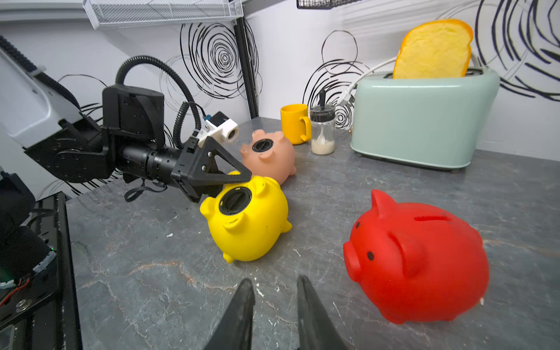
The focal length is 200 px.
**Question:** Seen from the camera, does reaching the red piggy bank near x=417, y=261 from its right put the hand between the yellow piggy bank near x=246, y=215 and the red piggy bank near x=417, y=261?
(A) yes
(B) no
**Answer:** B

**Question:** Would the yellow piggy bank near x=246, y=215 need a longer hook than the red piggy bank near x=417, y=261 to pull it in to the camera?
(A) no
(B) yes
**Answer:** B

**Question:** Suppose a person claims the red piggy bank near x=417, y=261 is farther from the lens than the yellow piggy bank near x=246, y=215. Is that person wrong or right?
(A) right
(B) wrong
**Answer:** B

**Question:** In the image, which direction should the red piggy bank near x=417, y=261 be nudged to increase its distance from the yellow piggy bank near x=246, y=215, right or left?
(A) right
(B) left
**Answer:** A

